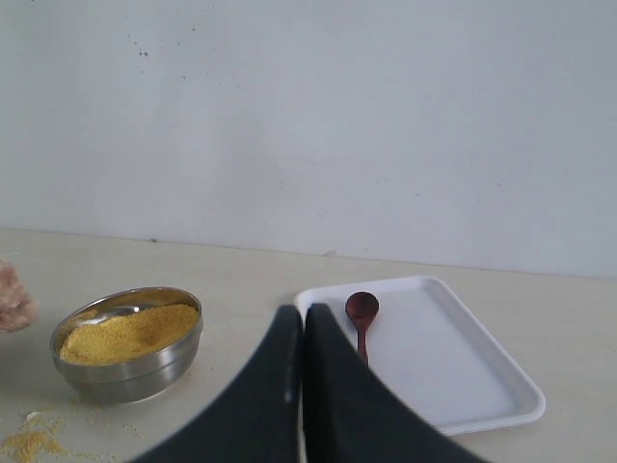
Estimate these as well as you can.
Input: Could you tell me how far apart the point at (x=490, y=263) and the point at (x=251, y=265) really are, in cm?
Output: 35.1 centimetres.
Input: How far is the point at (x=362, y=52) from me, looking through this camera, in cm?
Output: 61.9 centimetres.
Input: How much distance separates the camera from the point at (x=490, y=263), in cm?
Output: 67.4 centimetres.
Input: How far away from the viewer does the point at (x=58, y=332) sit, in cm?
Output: 46.7 centimetres.
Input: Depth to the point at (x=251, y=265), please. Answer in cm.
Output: 73.7 centimetres.
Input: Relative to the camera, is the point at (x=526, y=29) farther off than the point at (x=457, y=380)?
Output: Yes.
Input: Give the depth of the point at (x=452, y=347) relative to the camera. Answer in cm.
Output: 51.3 centimetres.
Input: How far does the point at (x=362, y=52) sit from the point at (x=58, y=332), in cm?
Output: 47.6 centimetres.
